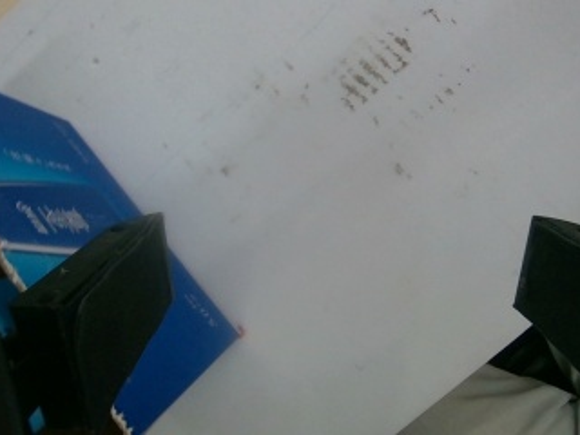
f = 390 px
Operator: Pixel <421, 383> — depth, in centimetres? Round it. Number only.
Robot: 31
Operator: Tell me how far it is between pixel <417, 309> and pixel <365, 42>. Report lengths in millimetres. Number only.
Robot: 222
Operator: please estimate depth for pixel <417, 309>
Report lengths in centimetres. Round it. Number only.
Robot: 31
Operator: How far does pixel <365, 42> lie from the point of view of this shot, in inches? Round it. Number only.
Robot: 13
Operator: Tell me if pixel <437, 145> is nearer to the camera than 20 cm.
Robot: no
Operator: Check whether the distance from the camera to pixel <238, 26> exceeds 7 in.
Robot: yes
